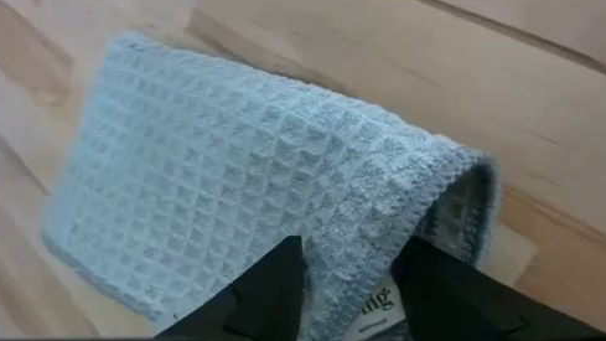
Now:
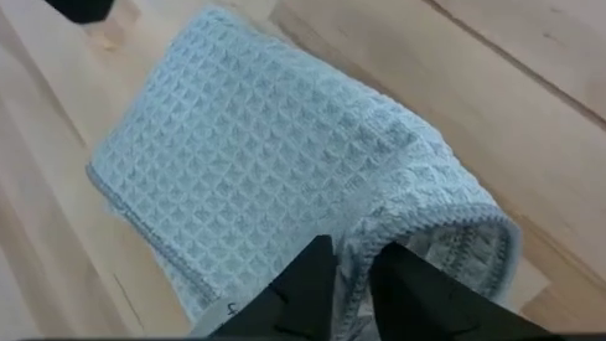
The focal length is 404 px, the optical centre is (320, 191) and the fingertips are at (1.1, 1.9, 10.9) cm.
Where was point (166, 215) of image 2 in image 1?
[115, 262]
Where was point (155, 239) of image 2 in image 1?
[111, 290]
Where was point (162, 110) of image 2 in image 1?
[89, 154]
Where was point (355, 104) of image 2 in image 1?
[278, 97]
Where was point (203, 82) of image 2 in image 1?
[124, 116]
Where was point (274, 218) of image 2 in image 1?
[223, 237]
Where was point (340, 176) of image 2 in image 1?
[279, 177]
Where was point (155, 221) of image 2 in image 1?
[106, 271]
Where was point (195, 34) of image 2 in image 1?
[110, 68]
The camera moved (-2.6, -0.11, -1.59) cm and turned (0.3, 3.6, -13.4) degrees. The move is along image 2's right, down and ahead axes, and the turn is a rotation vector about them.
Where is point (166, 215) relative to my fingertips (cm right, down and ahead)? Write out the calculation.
Match in image 1: (115, 262)
Lens distortion: small
Without the rotation = (115, 262) rotated by (-0.3, -3.6, 13.4) degrees = (70, 212)
Disparity in x = 70 − 166 = -96 px
Pixels from centre = 70 − 320 = -250 px
Depth = (focal length × move right − pixels from centre × move ahead) / disparity = (404 × (-2.6) − (-250) × (-1.59)) / (-96) = (-1050.4 − 397.5) / (-96) = -1447.9 / (-96) = 15.1 cm
Right of the camera = (x − centre x) × depth / focal length = (166 − 320) × 15.1 / 404 = -5.8 cm
Down from the camera = (y − centre y) × depth / focal length = (215 − 191) × 15.1 / 404 = 0.9 cm
Offset = (right, down, depth) − fingertips = (-5.8, 0.9, 15.1) − (1.1, 1.9, 10.9) = (-6.9, -1.0, 4.2) cm
Between the fingers? no
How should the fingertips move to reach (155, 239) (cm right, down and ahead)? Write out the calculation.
Match in image 1: (111, 290)
Lens distortion: small
Without the rotation = (111, 290) rotated by (-0.3, -3.6, 13.4) degrees = (59, 240)
Disparity in x = 59 − 155 = -96 px
Pixels from centre = 59 − 320 = -261 px
Depth = (focal length × move right − pixels from centre × move ahead) / disparity = (404 × (-2.6) − (-261) × (-1.59)) / (-96) = (-1050.4 − 414.99) / (-96) = -1465.39 / (-96) = 15.3 cm
Right of the camera = (x − centre x) × depth / focal length = (155 − 320) × 15.3 / 404 = -6.2 cm
Down from the camera = (y − centre y) × depth / focal length = (239 − 191) × 15.3 / 404 = 1.8 cm
Offset = (right, down, depth) − fingertips = (-6.2, 1.8, 15.3) − (1.1, 1.9, 10.9) = (-7.3, -0.1, 4.4) cm
Between the fingers? no
